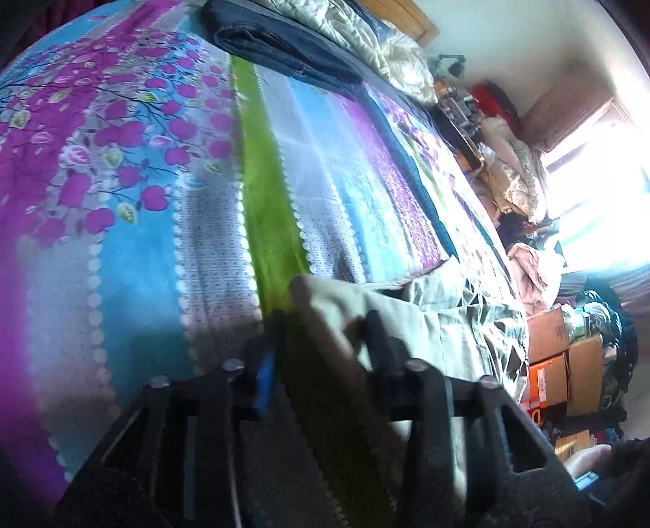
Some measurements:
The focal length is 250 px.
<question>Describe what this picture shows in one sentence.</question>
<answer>A black two-jawed gripper reaches over a bed with a colorful striped, floral bedspread and some clothes on it, in a cluttered room with cardboard boxes and a bright window.</answer>
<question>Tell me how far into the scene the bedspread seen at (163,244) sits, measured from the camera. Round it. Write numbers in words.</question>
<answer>Eleven centimetres.</answer>
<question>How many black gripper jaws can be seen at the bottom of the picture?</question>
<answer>There are two black gripper jaws.</answer>
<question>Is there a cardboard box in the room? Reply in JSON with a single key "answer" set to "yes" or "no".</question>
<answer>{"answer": "yes"}</answer>
